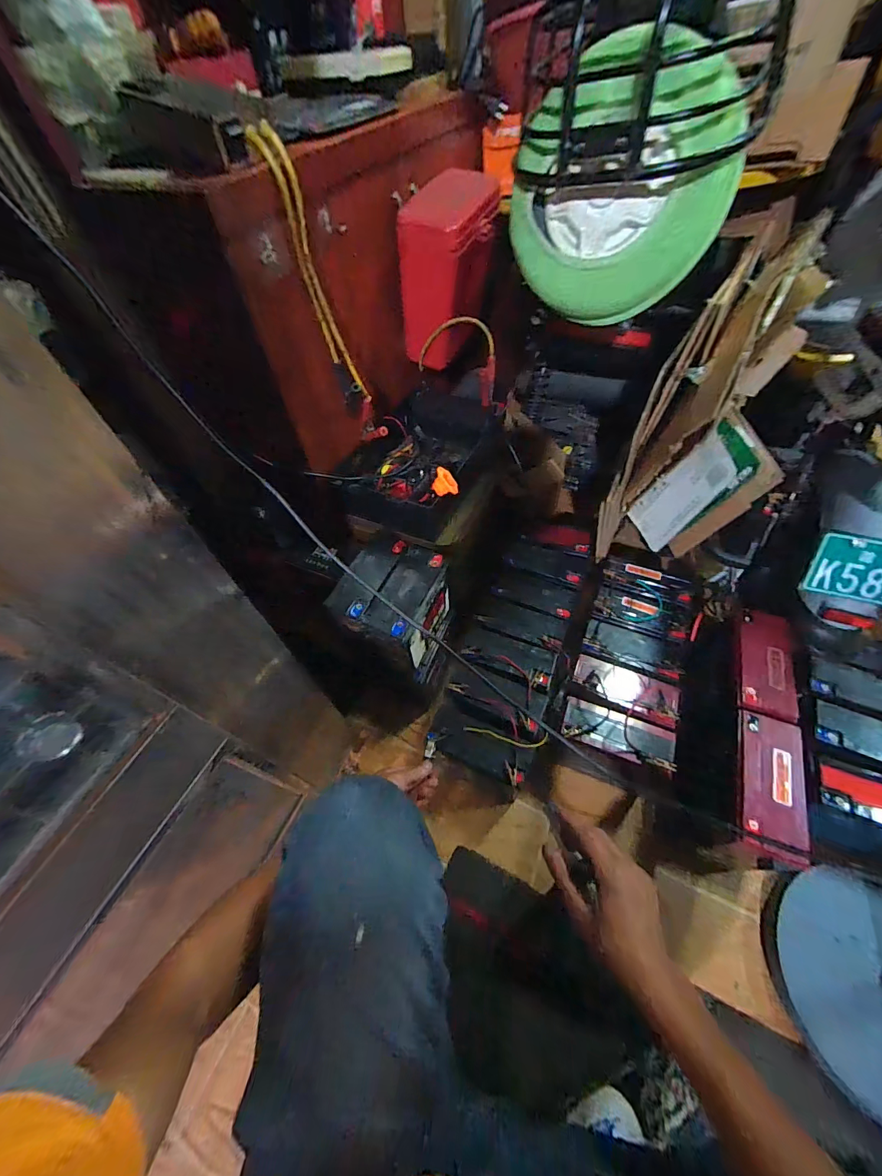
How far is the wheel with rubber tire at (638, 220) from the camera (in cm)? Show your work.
Edge pixels: (627, 26), (625, 321)
Real span ≈ 37.2 cm
Span in pixels = sqrt((627 - 625)^2 + (321 - 26)^2) = 295 px
Focal length ≈ 410 px
Depth = focal length * real span / span in pixels = 410 * 37.2 / 295 = 51.7 cm
